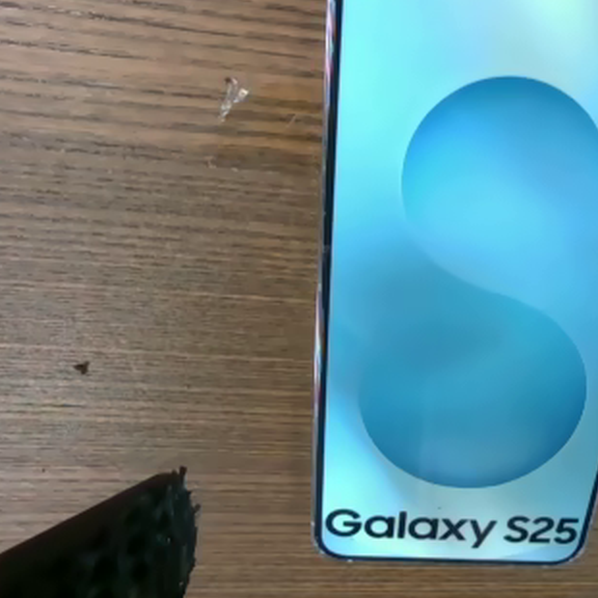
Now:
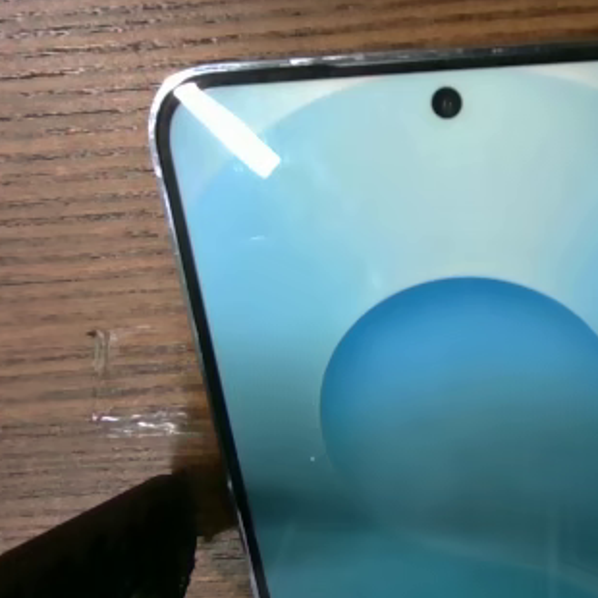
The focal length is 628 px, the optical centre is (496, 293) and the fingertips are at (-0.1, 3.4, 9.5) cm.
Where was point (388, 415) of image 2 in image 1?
[450, 171]
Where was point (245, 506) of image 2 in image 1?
[329, 238]
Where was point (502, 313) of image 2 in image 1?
[542, 107]
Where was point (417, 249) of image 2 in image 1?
[497, 52]
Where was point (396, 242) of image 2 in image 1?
[485, 44]
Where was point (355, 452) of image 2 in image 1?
[421, 198]
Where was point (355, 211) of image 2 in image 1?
[463, 18]
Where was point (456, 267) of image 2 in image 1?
[519, 69]
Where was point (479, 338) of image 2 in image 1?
[523, 123]
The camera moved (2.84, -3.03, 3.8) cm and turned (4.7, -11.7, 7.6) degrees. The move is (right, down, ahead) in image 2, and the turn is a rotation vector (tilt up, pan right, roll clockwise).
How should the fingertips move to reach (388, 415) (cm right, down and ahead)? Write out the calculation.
Same point in image 1: (450, 171)
Lens distortion: small
Without the rotation = (450, 171) rotated by (-4.7, 11.7, -7.6) degrees = (566, 222)
Parallax in y = 222 - 415 = -193 px
Pixels from centre = 222 - 293 = -71 px
Depth = (focal length · move down - pixels from centre · move ahead) / parallax = (628 · (-3.03) - (-71) · 3.8) / (-193) = (-1902.84 - (-269.8)) / (-193) = -1633.04 / (-193) = 8.5 cm
Right of the camera = (x - centre x) · depth / focal length = (388 - 496) · 8.5 / 628 = -1.5 cm
Down from the camera = (y - centre y) · depth / focal length = (415 - 293) · 8.5 / 628 = 1.7 cm
From the fingertips = (right, down, depth) - fingertips = (-1.5, 1.7, 8.5) - (-0.1, 3.4, 9.5) = (-1.4, -1.7, -1.0) cm
Between the fingers? no
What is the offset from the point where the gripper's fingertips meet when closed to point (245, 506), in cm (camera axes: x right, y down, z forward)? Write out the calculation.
Same point in image 1: (329, 238)
Lens distortion: small
Without the rotation = (329, 238) rotated by (-4.7, 11.7, -7.6) degrees = (459, 304)
Parallax in x = 459 - 245 = 214 px
Pixels from centre = 459 - 496 = -37 px
Depth = (focal length · move right - pixels from centre · move ahead) / parallax = (628 · 2.84 - (-37) · 3.8) / 214 = (1783.52 - (-140.6)) / 214 = 1924.12 / 214 = 9.0 cm
Right of the camera = (x - centre x) · depth / focal length = (245 - 496) · 9.0 / 628 = -3.6 cm
Down from the camera = (y - centre y) · depth / focal length = (506 - 293) · 9.0 / 628 = 3.1 cm
From the fingertips = (right, down, depth) - fingertips = (-3.6, 3.1, 9.0) - (-0.1, 3.4, 9.5) = (-3.5, -0.3, -0.5) cm
Between the fingers? maybe
